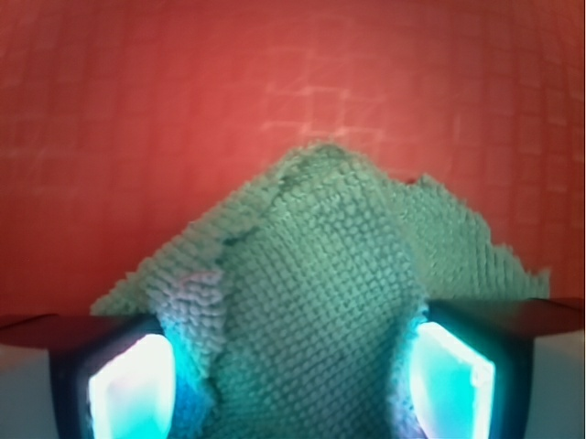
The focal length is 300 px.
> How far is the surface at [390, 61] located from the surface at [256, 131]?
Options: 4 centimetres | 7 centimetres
4 centimetres
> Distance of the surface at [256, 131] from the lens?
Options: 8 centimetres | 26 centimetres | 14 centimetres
8 centimetres
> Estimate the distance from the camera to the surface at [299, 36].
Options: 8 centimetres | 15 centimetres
8 centimetres
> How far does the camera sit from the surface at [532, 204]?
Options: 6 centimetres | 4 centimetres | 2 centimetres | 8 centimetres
8 centimetres
